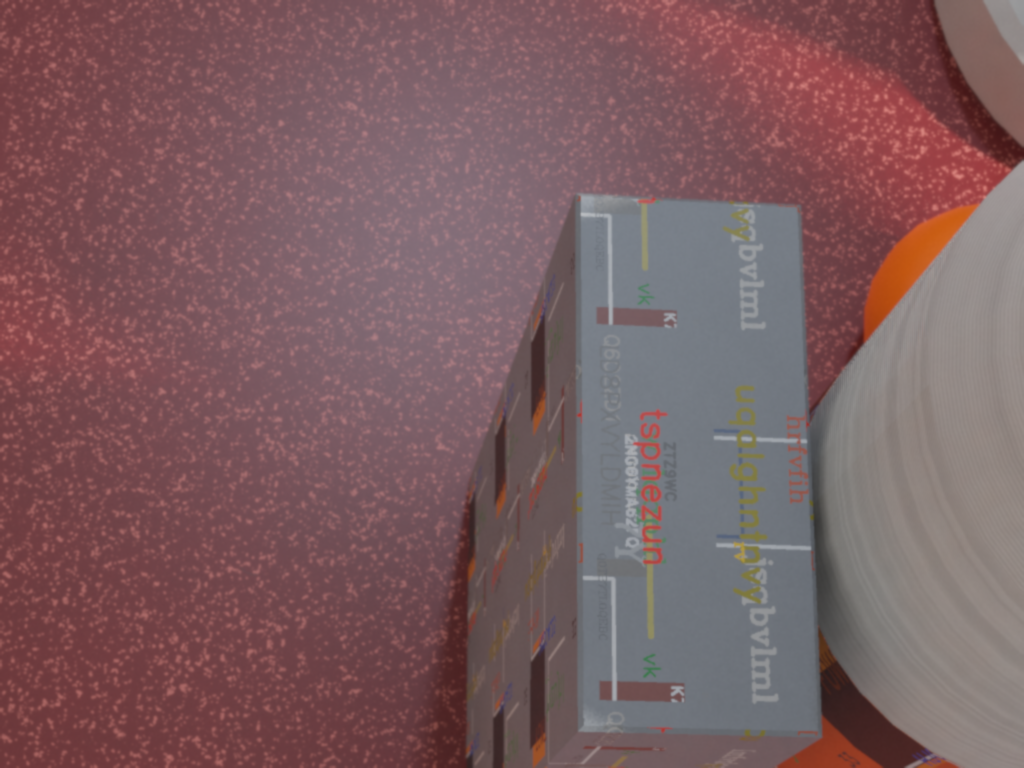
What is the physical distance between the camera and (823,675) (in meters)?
0.370

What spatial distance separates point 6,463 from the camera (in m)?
0.512

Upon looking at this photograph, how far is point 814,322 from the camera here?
54.8cm

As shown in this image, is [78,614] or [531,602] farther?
[78,614]

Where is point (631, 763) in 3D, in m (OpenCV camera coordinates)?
(0.020, 0.064, 0.361)

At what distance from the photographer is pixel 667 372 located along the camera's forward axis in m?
0.349

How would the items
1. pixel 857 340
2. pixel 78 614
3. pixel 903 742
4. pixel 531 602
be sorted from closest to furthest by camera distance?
pixel 903 742 → pixel 531 602 → pixel 78 614 → pixel 857 340

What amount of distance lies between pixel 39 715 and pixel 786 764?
0.179 metres

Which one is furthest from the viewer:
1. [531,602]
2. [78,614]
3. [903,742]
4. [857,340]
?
[857,340]

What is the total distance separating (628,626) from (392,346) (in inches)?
8.21

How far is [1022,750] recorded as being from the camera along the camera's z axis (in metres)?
0.335

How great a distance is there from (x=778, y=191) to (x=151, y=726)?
20.9cm

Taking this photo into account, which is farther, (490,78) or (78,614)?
(490,78)

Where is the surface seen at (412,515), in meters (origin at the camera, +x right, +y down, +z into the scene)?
(-0.024, 0.032, 0.520)

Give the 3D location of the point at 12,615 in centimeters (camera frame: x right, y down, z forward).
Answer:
(-11.6, 5.4, 50.1)

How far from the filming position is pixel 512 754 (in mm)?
412

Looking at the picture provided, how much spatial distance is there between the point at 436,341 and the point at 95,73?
111 millimetres

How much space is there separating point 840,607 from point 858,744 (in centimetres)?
4.1

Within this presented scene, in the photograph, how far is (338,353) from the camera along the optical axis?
530mm

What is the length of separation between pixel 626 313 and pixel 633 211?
0.018 metres

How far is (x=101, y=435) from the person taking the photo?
20.35 inches

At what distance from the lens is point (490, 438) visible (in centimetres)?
47.8

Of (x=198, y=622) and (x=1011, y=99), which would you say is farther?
(x=1011, y=99)
